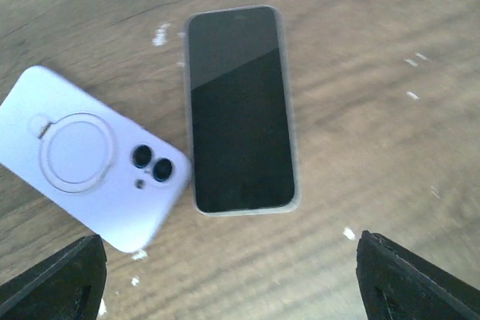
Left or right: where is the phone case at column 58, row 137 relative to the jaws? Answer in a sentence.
From the hand's current position, the phone case at column 58, row 137 is to the left.
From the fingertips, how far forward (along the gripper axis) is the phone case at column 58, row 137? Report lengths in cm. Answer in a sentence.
The gripper's remaining advance to be level with the phone case at column 58, row 137 is 12.9 cm.
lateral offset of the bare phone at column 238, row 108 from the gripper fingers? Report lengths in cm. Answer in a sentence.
Centering the tool tip on the bare phone at column 238, row 108 calls for a sideways translation of 0.6 cm right.
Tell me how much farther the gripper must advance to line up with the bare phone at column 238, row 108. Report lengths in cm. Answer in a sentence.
In the pointing direction, the distance still to close between the jaws and the bare phone at column 238, row 108 is 13.6 cm.
